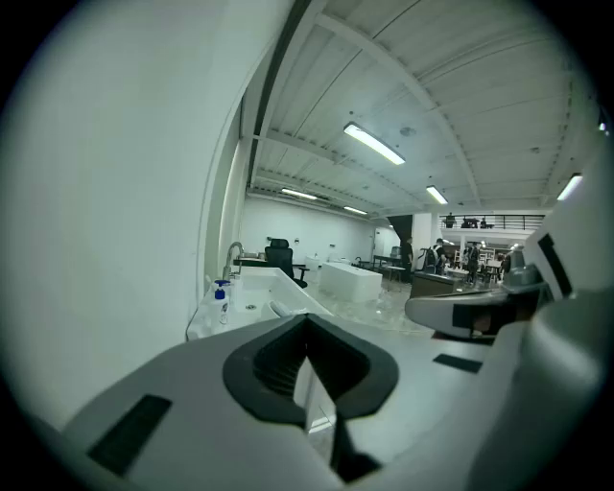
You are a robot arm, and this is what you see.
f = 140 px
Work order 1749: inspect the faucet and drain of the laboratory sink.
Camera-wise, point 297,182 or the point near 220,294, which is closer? The point near 220,294.
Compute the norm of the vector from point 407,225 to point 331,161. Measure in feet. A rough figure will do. ~12 feet.
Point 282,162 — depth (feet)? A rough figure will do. ~10 feet.
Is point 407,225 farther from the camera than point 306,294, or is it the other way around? Point 407,225.
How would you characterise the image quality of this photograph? The image has strong fisheye distortion with darkened corners.
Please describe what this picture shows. The picture is a wide-angle view from a gripper-mounted camera, showing a gripper with dark jaws in front of a white sink, with a large white room containing an office chair, furniture and several people in the background.
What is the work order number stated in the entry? Work order 1749
